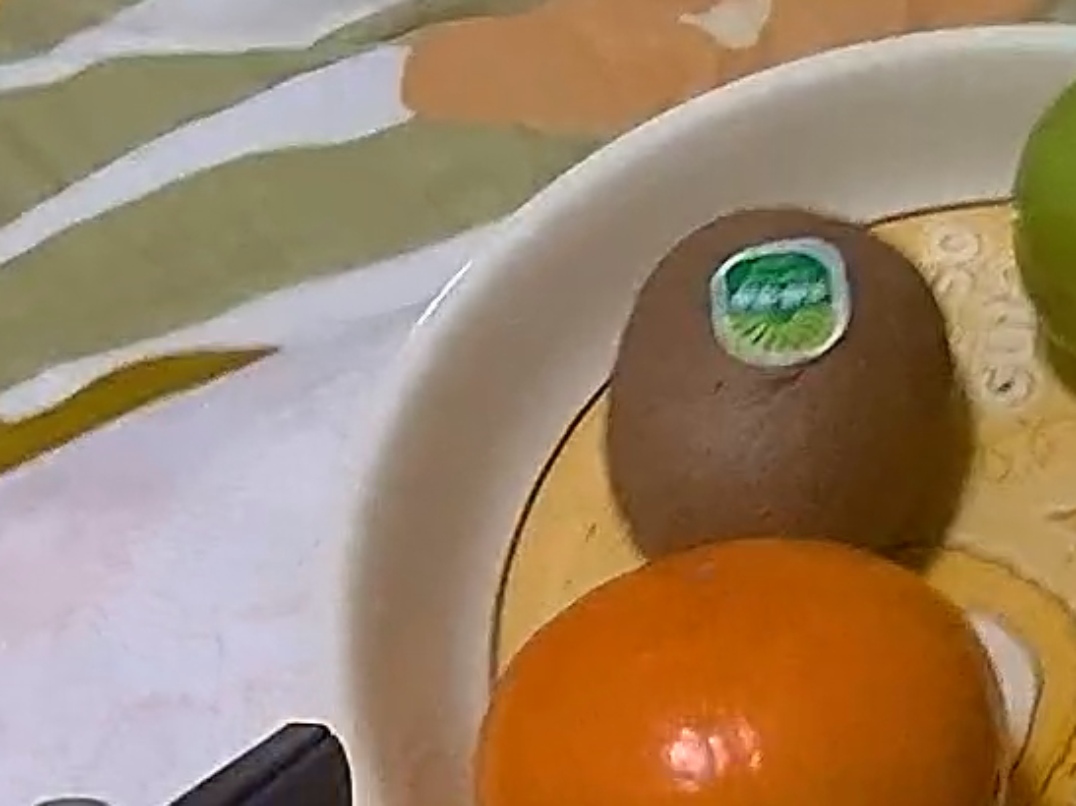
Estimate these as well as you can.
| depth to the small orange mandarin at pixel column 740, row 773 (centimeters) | 12 |
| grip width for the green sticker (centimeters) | 2 |
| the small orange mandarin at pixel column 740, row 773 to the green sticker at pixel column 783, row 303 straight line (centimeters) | 9 |
